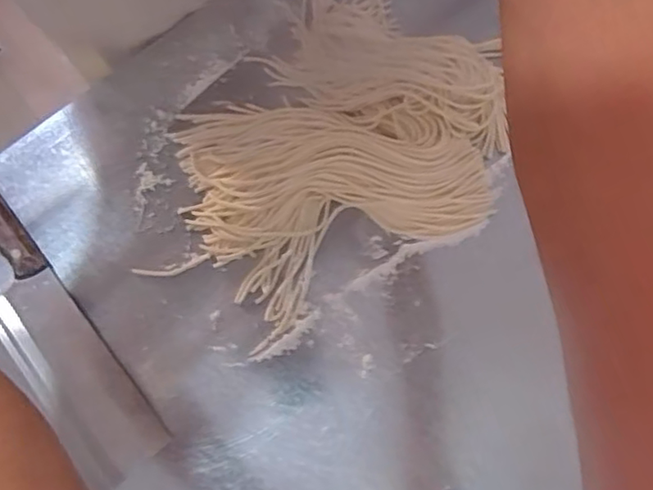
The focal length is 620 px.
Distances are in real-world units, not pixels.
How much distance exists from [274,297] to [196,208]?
0.118 metres

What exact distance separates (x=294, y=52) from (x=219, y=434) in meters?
0.388

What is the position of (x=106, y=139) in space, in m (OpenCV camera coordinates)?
(-0.232, -0.111, 0.637)

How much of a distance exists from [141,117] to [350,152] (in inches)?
9.07

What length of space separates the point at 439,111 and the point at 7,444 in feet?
1.499

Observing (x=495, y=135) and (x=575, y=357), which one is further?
(x=495, y=135)

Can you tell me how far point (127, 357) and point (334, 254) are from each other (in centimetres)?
21.8

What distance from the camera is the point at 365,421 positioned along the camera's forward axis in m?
0.572

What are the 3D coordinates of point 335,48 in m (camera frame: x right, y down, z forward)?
(0.009, -0.205, 0.629)

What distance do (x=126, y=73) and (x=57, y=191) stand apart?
0.149 metres

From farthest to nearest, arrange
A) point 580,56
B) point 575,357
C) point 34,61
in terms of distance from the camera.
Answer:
point 34,61, point 575,357, point 580,56

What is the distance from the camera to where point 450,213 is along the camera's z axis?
1.947 ft

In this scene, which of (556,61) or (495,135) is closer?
(556,61)

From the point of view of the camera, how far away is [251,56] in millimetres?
649

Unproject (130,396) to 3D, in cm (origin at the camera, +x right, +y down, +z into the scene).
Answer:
(-18.1, 14.0, 57.6)

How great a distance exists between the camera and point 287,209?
1.970 feet

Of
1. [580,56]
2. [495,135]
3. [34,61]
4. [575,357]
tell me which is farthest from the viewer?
[34,61]

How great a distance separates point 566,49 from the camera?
25.4cm

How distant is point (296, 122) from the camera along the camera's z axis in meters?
0.610

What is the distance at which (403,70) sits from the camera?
1.940ft

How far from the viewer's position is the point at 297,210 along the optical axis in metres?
0.603

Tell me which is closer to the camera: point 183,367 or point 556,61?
point 556,61

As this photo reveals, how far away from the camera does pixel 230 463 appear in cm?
56.3
